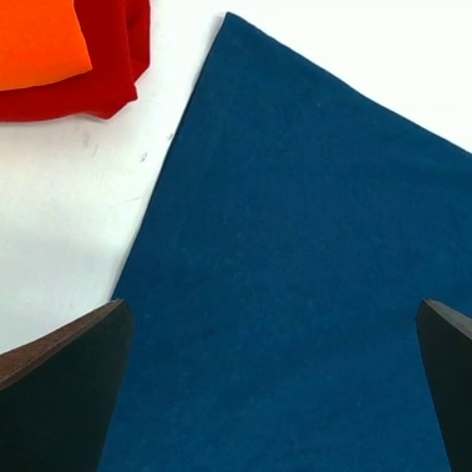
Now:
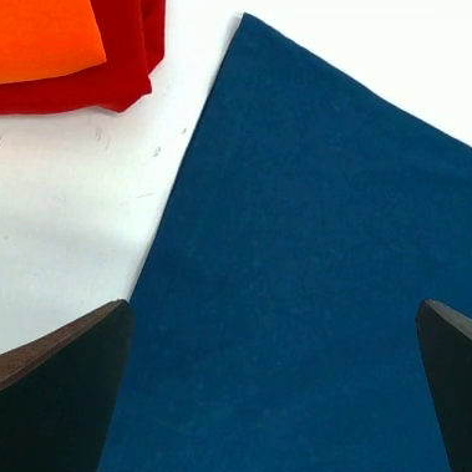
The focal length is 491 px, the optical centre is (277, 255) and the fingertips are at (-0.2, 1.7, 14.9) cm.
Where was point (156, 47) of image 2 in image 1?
[141, 56]
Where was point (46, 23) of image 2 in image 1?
[33, 33]
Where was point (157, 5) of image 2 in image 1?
[142, 16]
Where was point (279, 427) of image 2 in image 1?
[263, 414]
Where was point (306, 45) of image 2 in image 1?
[287, 44]
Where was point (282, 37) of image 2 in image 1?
[264, 36]
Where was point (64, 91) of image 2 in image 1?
[49, 99]
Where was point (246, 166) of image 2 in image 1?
[229, 159]
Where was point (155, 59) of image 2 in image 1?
[140, 67]
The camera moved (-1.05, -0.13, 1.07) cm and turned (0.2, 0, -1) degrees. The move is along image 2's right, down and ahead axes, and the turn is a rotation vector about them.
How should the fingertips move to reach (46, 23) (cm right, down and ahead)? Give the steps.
Same point in image 1: (33, 33)
Lens distortion: small
Without the rotation = (33, 33) rotated by (-0.2, 0, 1) degrees = (37, 31)
Disparity in x = 37 - 46 = -9 px, too small to triangulate
Estimated depth ≈ 22.7 cm
Right of the camera ≈ -10.9 cm
Down from the camera ≈ -10.9 cm
Offset = (right, down, depth) - fingertips = (-10.9, -10.9, 22.7) - (-0.2, 1.7, 14.9) = (-10.7, -12.6, 7.8) cm
Between the fingers? no
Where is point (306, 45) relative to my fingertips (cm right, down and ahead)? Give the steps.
Same point in image 1: (287, 44)
Lens distortion: small
Without the rotation = (287, 44) rotated by (-0.2, 0, 1) degrees = (291, 46)
Disparity in x = 291 - 306 = -15 px
Pixels from centre = 291 - 277 = 14 px
Depth = (focal length * move right - pixels from centre * move ahead) / disparity = (491 * (-1.05) - 14 * 1.07) / (-15) = (-515.55 - 14.98) / (-15) = -530.53 / (-15) = 35.4 cm
Right of the camera ≈ 2.1 cm
Down from the camera ≈ -15.3 cm
Offset = (right, down, depth) - fingertips = (2.1, -15.3, 35.4) - (-0.2, 1.7, 14.9) = (2.3, -17.0, 20.5) cm
Between the fingers? no
